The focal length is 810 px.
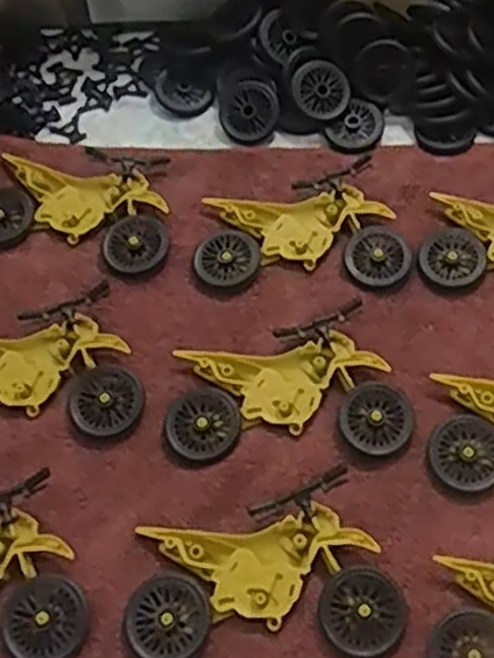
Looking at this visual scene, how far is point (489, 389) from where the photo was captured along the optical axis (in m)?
0.408

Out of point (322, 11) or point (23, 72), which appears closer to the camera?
point (322, 11)

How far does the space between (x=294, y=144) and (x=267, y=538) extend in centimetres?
25.3

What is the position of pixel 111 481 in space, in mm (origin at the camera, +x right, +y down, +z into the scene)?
(-66, 75, 410)

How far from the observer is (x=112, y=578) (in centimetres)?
38.3

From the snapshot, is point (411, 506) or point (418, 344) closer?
point (411, 506)

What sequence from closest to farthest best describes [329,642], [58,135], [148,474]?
[329,642] < [148,474] < [58,135]

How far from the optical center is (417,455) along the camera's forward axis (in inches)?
15.77

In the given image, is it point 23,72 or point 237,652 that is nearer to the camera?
point 237,652

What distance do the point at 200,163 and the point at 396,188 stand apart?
0.401ft

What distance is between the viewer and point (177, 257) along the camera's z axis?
46.8cm

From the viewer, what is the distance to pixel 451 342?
0.431 m

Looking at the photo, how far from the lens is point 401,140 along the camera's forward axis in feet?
1.669

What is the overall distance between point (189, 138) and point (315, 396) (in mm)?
207

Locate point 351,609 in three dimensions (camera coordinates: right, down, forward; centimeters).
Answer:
(4.6, 12.4, 36.4)

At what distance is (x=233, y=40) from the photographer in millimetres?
513

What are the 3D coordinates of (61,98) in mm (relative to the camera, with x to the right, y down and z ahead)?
(-124, -155, 549)

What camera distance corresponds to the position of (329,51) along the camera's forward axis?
1.650 feet

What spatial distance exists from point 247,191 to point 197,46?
0.367ft

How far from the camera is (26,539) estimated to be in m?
0.390

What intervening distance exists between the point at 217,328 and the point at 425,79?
207 mm

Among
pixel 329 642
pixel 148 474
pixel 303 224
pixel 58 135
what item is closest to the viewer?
pixel 329 642

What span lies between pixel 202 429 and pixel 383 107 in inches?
9.48
